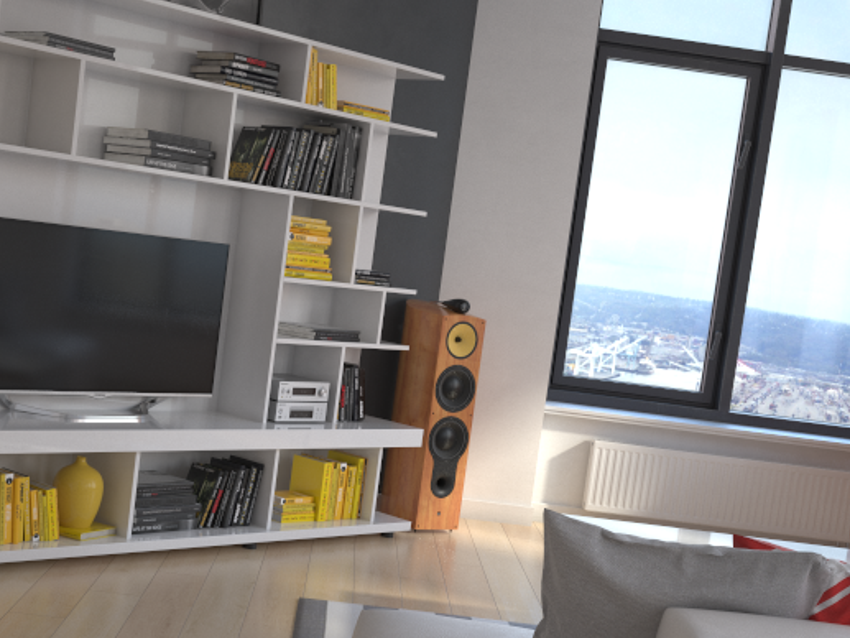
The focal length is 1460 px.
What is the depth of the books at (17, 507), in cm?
521.1
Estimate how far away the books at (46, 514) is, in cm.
529.1
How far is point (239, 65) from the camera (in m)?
5.753
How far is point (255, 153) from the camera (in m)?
5.800
